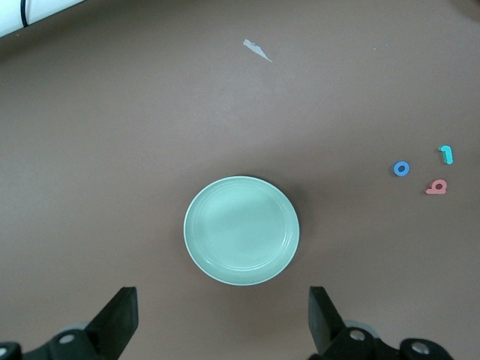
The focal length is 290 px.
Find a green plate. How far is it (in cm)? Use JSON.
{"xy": [242, 229], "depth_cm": 51.1}
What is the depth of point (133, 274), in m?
0.54
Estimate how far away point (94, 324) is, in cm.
11.4
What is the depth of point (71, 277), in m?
0.55
